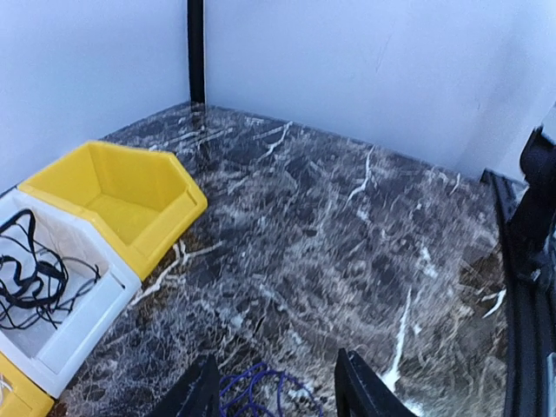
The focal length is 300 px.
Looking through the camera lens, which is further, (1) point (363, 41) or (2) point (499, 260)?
(1) point (363, 41)

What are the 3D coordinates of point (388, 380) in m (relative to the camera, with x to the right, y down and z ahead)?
(0.091, 0.131, 0.191)

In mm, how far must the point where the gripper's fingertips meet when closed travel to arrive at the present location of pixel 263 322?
147

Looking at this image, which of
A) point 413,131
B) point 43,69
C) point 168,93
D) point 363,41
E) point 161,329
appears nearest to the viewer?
point 161,329

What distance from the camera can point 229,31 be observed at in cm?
62.5

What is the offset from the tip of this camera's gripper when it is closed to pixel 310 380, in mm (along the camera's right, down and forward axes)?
(27, 72, 101)

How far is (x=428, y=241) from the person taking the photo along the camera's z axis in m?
0.32

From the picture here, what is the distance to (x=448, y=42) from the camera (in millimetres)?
414

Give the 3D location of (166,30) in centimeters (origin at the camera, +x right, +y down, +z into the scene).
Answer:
(-24.8, -42.5, 59.1)

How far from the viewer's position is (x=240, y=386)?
7.42 inches

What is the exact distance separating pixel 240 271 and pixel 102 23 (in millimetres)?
550

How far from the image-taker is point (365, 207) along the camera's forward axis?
1.211 feet

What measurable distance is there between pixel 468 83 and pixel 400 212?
0.32 meters

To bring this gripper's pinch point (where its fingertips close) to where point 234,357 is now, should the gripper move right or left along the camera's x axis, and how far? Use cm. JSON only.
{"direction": "left", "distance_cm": 3.0}

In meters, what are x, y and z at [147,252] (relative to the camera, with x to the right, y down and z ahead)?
(-0.106, 0.036, 0.239)

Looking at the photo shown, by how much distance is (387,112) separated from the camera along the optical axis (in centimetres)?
54.9

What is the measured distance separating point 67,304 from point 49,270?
5.1 centimetres

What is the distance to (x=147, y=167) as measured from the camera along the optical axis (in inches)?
12.04

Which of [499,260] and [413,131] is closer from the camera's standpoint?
[499,260]

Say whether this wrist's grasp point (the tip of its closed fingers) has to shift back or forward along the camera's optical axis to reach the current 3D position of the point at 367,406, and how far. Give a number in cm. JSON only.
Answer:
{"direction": "back", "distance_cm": 2.9}

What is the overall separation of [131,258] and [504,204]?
1.740ft

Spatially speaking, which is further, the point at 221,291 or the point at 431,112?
the point at 431,112

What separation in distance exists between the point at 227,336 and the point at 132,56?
605 millimetres

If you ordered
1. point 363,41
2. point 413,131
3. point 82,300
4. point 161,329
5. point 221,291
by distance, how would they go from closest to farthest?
1. point 82,300
2. point 161,329
3. point 221,291
4. point 363,41
5. point 413,131

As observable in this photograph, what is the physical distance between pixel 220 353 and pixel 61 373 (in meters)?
0.12

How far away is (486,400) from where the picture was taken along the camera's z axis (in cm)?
16.4

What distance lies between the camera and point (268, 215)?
347mm
